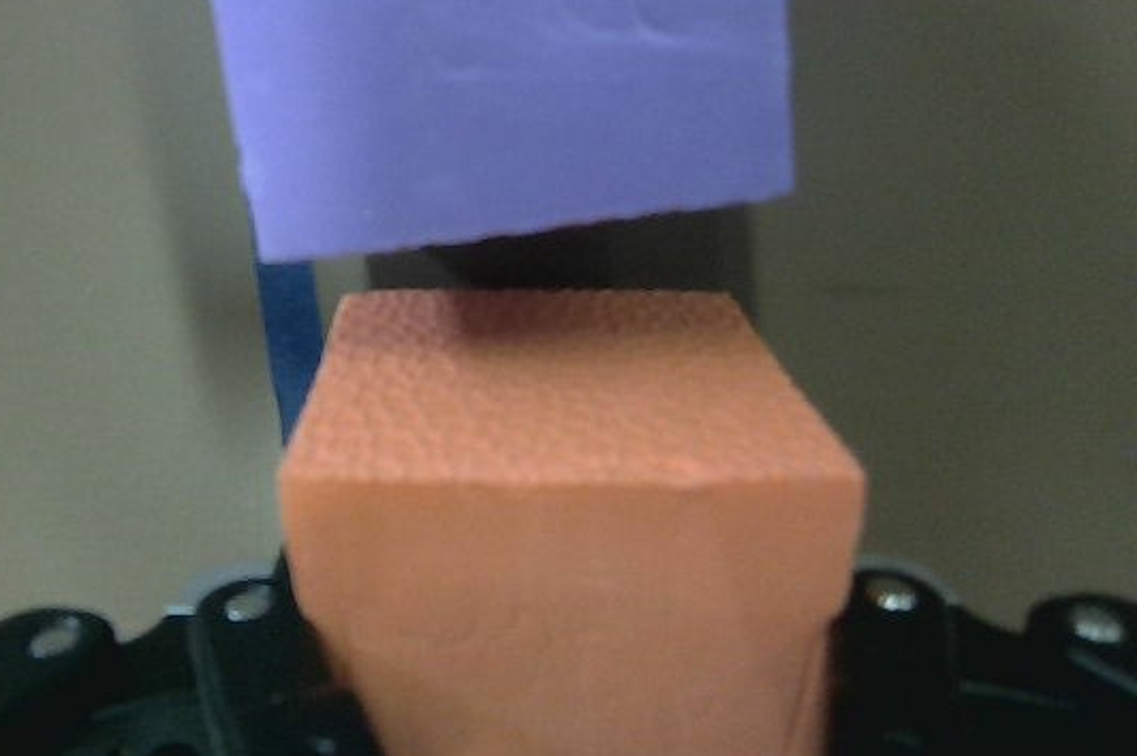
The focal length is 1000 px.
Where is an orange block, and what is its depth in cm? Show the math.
Position in the image: (573, 511)
Opposite edges: (287, 533), (855, 533)
Span in pixels = 855 - 287 = 568 px
True span ≈ 5.6 cm
Distance = focal length · true span / span in pixels = 1000 · 5.6 / 568 = 9.9 cm
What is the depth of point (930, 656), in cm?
10.0
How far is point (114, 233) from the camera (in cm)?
17.5
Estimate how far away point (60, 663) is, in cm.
9.8
